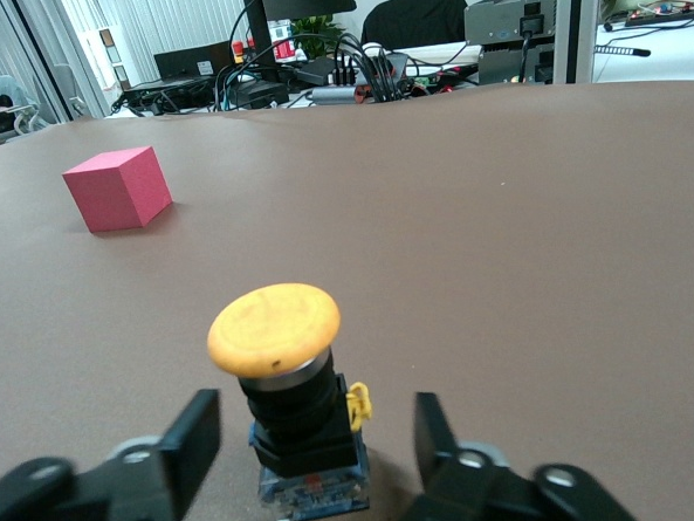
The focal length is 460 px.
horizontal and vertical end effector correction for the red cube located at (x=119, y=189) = Left 7.4 in, up 3.9 in
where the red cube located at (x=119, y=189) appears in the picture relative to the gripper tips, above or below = Above
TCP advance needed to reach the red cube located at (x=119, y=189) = 9.6 in
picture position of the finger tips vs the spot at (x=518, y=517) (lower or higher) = Higher
